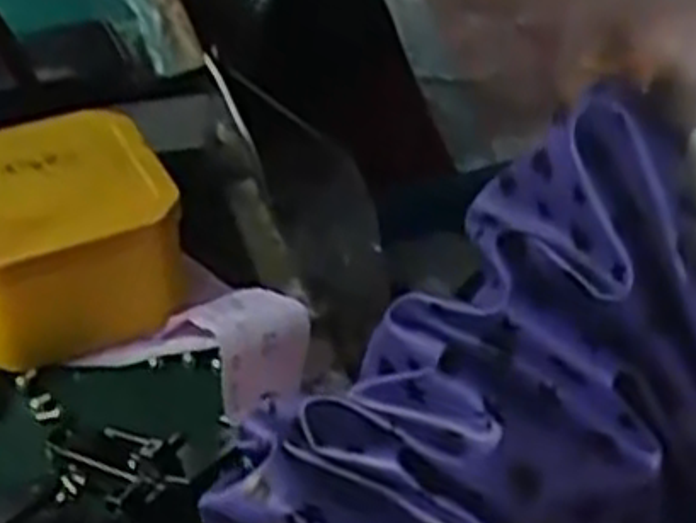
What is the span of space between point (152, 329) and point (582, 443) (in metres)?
0.289

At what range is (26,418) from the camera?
0.492 m

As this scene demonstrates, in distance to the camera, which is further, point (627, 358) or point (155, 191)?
point (155, 191)

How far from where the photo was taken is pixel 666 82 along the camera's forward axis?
3.566 feet

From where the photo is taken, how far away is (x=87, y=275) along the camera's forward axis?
49.9 cm

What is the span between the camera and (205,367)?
0.517m

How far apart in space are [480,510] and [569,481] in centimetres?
2.6

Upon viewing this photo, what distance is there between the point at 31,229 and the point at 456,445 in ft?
0.914

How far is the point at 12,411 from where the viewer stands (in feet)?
1.629

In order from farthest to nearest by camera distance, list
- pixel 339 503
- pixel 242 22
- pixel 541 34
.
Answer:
pixel 242 22, pixel 541 34, pixel 339 503

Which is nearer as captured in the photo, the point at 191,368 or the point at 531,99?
the point at 191,368

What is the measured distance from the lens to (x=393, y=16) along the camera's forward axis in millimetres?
1113

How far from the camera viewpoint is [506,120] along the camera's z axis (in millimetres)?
1157

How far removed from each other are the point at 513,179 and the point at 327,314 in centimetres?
54.2

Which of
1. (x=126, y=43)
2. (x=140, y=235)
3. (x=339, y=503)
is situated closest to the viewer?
(x=339, y=503)

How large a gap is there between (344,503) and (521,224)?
0.358 feet

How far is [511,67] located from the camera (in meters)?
1.096

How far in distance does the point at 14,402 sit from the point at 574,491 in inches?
11.87

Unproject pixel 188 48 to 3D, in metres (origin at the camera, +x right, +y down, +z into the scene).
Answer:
(-0.107, -0.143, 0.778)

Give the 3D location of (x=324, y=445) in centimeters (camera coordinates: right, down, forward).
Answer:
(-0.6, 4.5, 28.0)

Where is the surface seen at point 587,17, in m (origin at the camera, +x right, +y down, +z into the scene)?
(0.208, -0.211, 0.981)

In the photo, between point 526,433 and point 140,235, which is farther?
point 140,235

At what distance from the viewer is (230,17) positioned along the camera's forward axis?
1.173 meters
